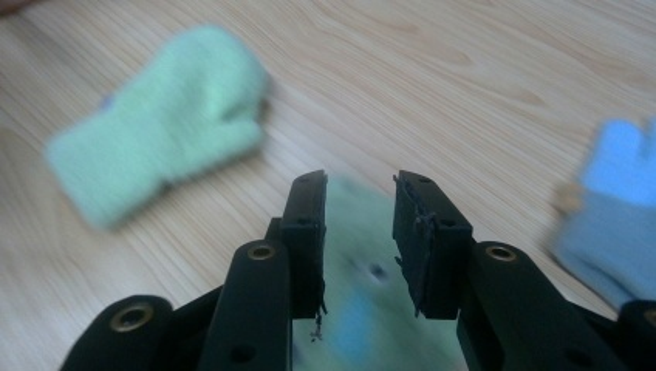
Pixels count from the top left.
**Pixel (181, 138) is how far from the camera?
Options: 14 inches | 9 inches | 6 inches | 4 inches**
6 inches

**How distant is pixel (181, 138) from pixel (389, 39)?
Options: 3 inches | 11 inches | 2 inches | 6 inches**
6 inches

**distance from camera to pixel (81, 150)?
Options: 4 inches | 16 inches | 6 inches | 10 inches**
6 inches

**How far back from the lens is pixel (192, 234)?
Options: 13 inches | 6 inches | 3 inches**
6 inches

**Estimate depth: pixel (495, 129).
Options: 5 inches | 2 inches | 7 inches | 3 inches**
7 inches

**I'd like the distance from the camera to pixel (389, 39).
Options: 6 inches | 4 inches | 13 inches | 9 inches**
9 inches

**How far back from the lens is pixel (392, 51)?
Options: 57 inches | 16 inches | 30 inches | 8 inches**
8 inches

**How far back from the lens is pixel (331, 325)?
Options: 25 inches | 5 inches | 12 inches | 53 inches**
5 inches

